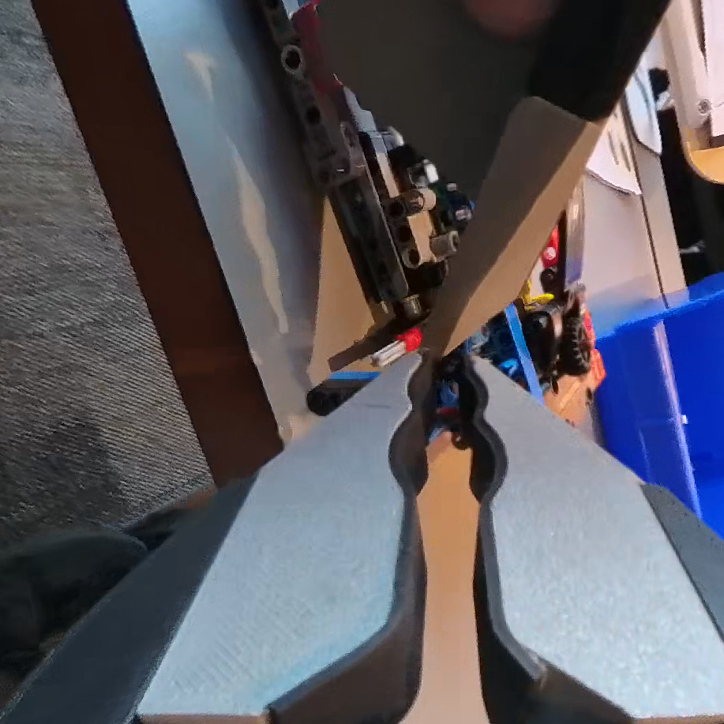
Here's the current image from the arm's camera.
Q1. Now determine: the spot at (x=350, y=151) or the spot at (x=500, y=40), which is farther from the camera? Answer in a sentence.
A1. Of the spot at (x=350, y=151) and the spot at (x=500, y=40), the camera is farther from the spot at (x=350, y=151).

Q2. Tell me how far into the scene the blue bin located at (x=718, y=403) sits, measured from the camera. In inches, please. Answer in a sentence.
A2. In camera coordinates, the blue bin located at (x=718, y=403) has a depth of 23.1 inches.

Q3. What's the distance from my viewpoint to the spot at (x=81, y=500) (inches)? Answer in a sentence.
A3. The camera depth at the spot at (x=81, y=500) is 33.4 inches.

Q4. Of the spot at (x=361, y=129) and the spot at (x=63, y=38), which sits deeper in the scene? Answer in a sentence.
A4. In this photo, of the spot at (x=361, y=129) and the spot at (x=63, y=38), the more distant one is the spot at (x=361, y=129).

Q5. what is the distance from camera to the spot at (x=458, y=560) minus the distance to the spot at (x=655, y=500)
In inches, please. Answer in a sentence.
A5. How much farther the spot at (x=458, y=560) is than the spot at (x=655, y=500) from the camera: 5.8 inches.

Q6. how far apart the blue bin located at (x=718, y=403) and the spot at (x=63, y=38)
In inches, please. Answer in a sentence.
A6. In the real scene, the blue bin located at (x=718, y=403) and the spot at (x=63, y=38) are separated by 23.7 inches, point to point.

